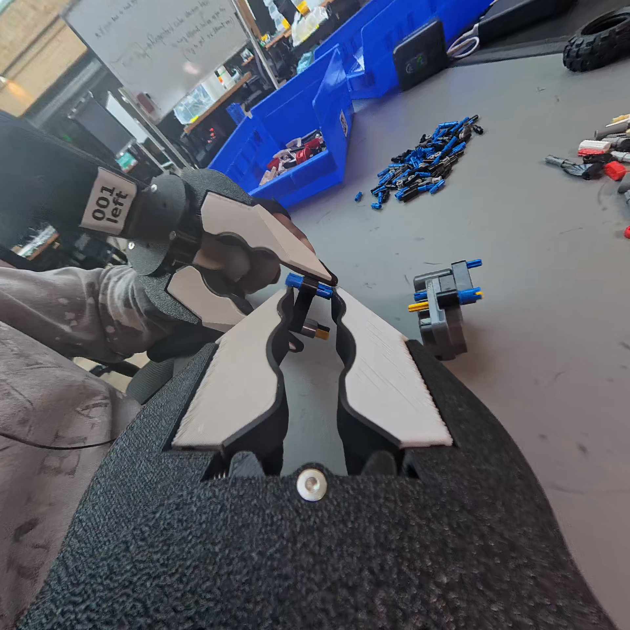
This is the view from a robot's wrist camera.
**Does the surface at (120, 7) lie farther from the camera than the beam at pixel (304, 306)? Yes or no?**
yes

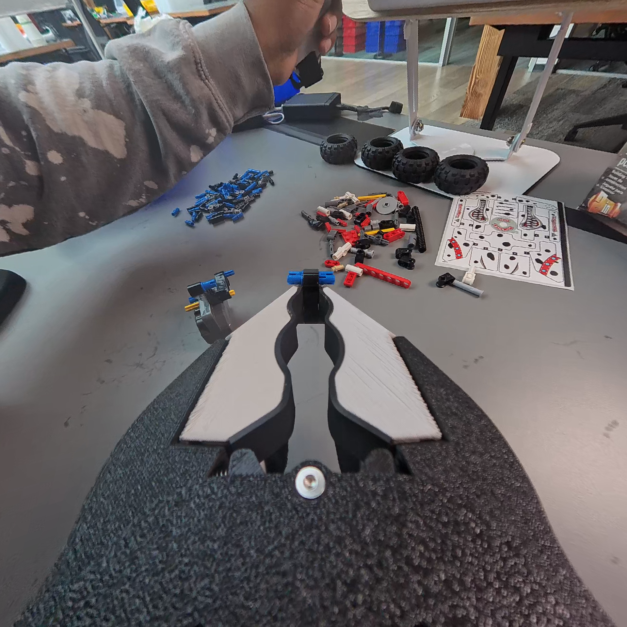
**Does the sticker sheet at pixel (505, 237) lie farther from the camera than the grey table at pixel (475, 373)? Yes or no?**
yes

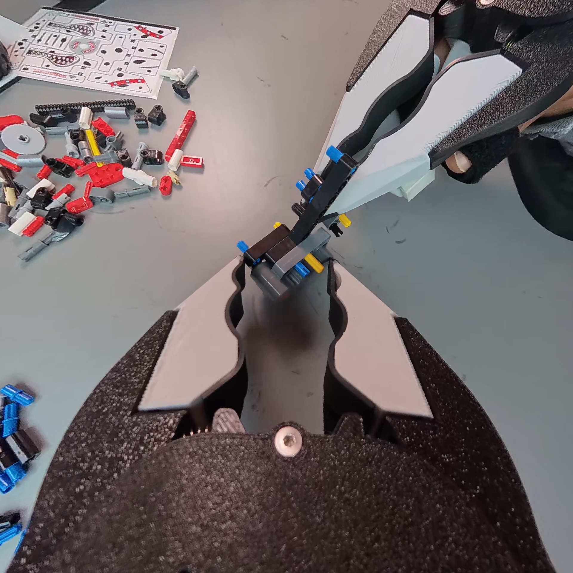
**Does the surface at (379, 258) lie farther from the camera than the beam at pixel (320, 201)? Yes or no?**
yes

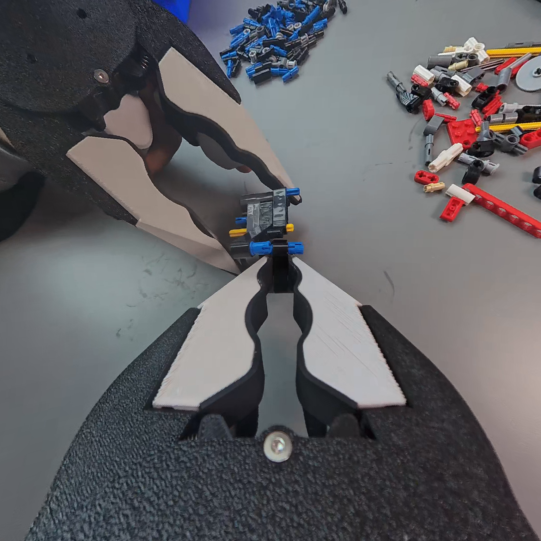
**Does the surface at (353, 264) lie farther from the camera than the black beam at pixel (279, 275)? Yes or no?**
yes

